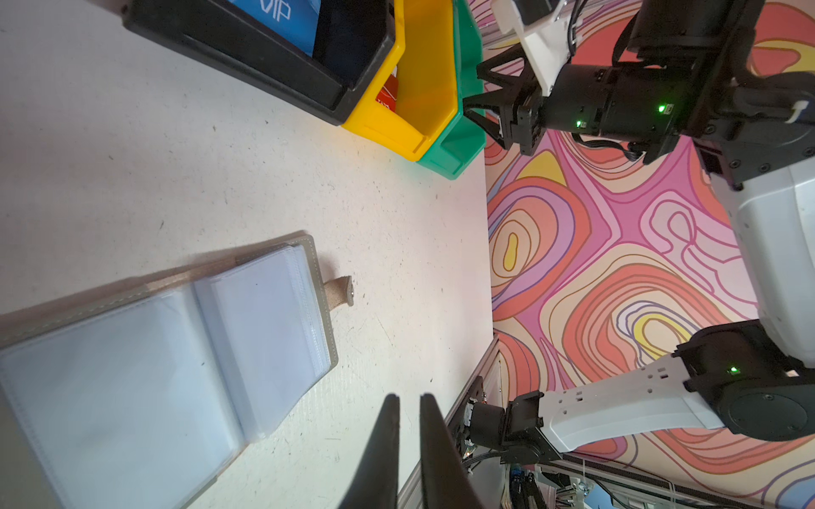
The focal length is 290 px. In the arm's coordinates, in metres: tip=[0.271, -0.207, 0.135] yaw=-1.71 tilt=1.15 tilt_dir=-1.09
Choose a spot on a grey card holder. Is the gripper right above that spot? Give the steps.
Grey card holder: pixel (154, 352)
Where the gripper would land: (212, 365)
Offset right in the image ≈ -0.025 m
Offset up in the image ≈ 0.012 m
Image right, in the arm's axes = (cos(yaw), sin(yaw)) = (cos(-1.71), sin(-1.71)) = (-0.139, -0.990)
Image up, in the arm's axes = (-sin(yaw), cos(yaw)) = (0.990, -0.139)
Move = offset right · image right + offset up · image up = -0.025 · (-0.139, -0.990) + 0.012 · (0.990, -0.139) = (0.015, 0.023) m
Target = tip + move = (0.271, -0.207) + (0.015, 0.023) = (0.286, -0.184) m
Length of the move = √(0.015² + 0.023²) = 0.027 m
Lined up (within 0.02 m)? 0.027 ≥ 0.02, so no
